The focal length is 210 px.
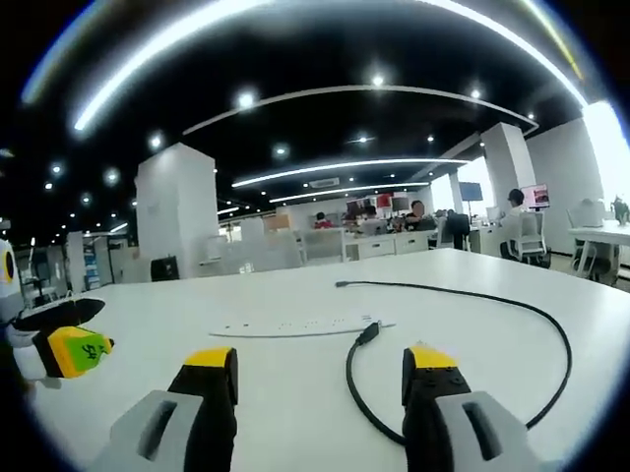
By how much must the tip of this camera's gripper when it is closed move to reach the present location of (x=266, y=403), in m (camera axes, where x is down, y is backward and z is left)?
(0.086, -0.019, 0.058)

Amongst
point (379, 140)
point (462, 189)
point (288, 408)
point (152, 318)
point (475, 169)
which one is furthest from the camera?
point (475, 169)

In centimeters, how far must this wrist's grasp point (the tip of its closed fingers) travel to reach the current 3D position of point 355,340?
12.4

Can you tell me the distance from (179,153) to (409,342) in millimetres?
3127

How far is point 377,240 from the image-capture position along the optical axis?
218.8 cm

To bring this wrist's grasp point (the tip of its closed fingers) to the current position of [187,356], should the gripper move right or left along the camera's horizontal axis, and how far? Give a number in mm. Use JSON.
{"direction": "left", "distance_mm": 199}

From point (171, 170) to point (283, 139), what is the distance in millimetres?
2221

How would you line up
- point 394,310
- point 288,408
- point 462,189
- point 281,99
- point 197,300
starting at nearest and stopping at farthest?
point 288,408, point 394,310, point 197,300, point 281,99, point 462,189

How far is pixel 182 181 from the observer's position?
2285 millimetres

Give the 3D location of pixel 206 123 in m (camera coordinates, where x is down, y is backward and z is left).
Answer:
(-1.732, -2.186, 1.544)

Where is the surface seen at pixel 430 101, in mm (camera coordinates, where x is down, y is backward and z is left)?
(-2395, -2383, -1837)

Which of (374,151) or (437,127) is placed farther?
(374,151)

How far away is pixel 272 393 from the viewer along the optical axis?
0.161m

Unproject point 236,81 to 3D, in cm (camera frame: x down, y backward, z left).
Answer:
(-208.6, -181.0, 101.0)

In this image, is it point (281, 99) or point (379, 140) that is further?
point (379, 140)

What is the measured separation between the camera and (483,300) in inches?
10.28

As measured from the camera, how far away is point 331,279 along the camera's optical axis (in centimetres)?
61.8

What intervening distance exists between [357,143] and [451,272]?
171.97 inches

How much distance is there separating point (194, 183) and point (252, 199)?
271.1 cm

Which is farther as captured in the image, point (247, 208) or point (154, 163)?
point (247, 208)

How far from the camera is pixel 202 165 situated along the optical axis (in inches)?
107.67

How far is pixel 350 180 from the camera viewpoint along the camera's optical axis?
5.167 m

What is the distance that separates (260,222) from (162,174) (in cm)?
169.1

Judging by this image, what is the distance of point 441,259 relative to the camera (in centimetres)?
64.6

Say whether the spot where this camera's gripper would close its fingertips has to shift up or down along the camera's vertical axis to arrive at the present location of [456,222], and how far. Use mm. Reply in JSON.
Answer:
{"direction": "up", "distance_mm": 323}

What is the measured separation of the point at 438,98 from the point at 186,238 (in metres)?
4.299

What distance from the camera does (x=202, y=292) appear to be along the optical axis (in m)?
0.632
